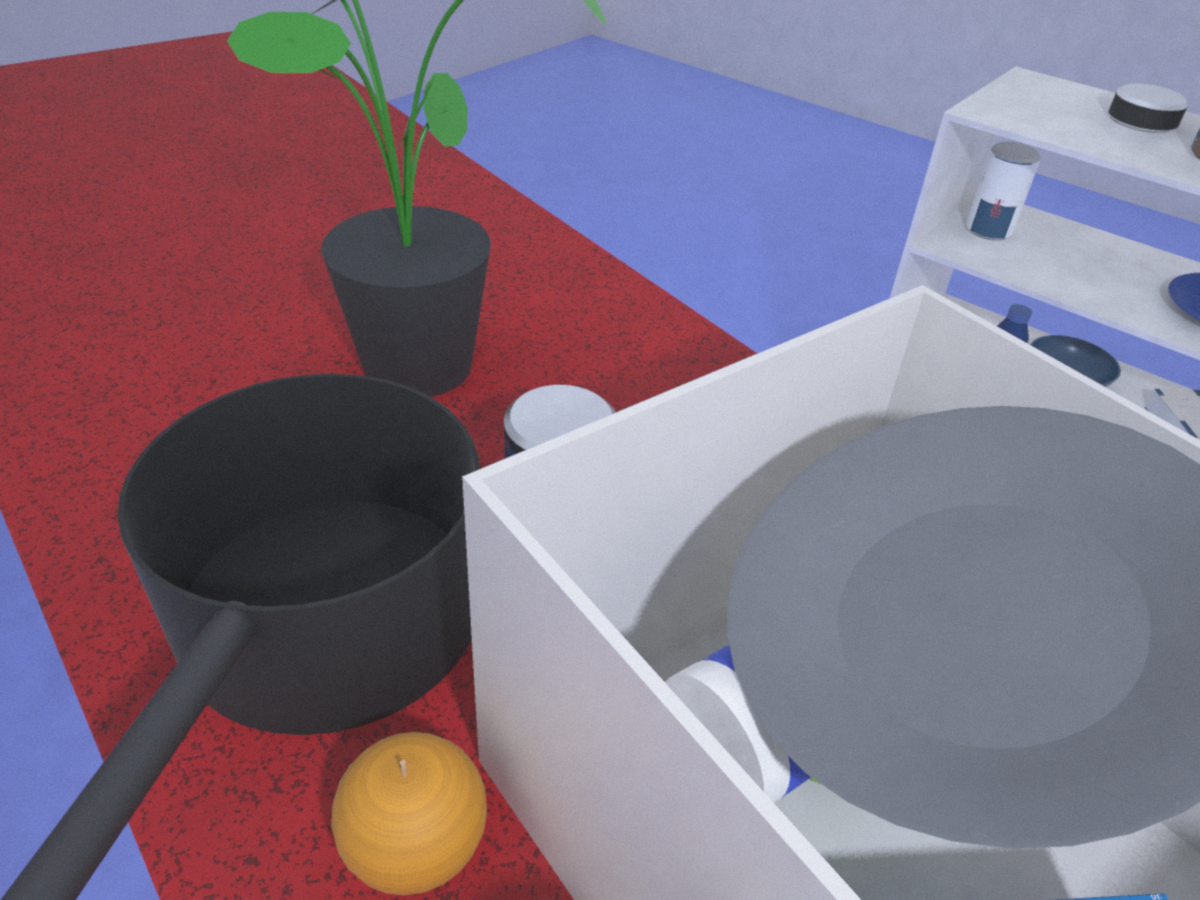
[request] Measure the plate @ (983, 626) to the pot @ (282, 536), straight line. Tell me briefly.
[reply] Around 0.463 metres, point to point.
[request] What's the depth to the plate @ (983, 626)? Tell me briefly.
[reply] Somewhere near 0.396 metres.
[request] How far away from the viewer does the pot @ (282, 536) sit? Tell me briefly.
[reply] About 0.652 metres.
[request] If you measured from the camera, would the spot at (853, 59) or the spot at (645, 476) be closer? Tell me briefly.
[reply] That's the spot at (645, 476).
[request] Which is at a greater distance from the camera, the spot at (1190, 895) or the spot at (861, 250)? Tell me briefly.
[reply] It would be the spot at (861, 250).
[request] Range to the spot at (441, 530)? Tell me briefly.
[reply] The spot at (441, 530) sits about 0.665 metres away.
